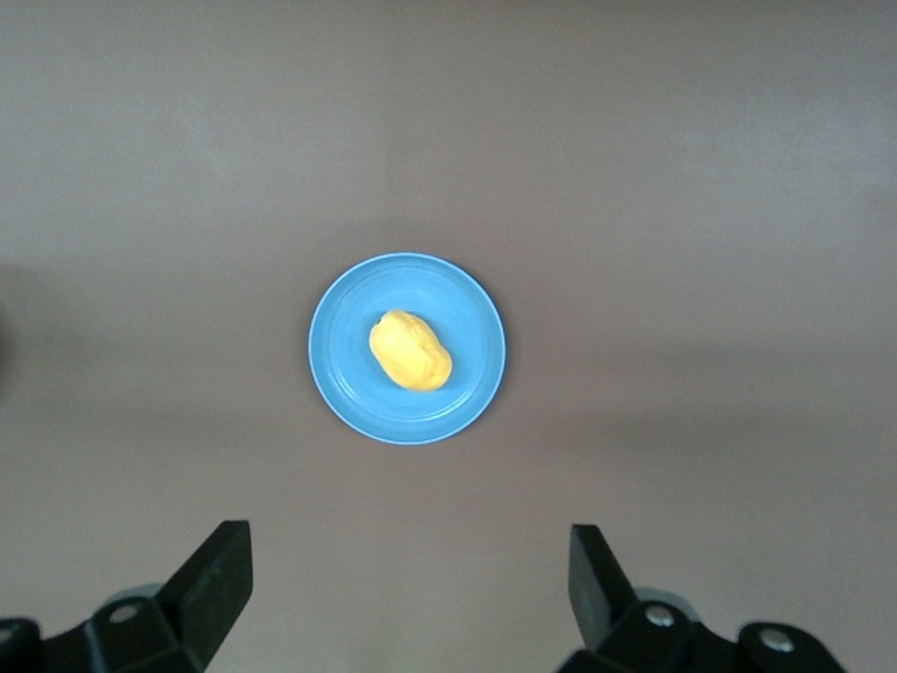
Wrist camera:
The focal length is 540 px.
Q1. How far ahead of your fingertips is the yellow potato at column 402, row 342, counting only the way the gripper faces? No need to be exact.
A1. 0.36 metres

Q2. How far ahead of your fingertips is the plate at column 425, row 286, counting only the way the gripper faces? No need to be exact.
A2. 0.40 metres

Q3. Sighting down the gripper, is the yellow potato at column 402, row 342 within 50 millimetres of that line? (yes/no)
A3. yes

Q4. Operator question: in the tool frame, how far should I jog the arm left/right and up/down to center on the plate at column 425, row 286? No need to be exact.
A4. left: 0.01 metres, then up: 0.07 metres

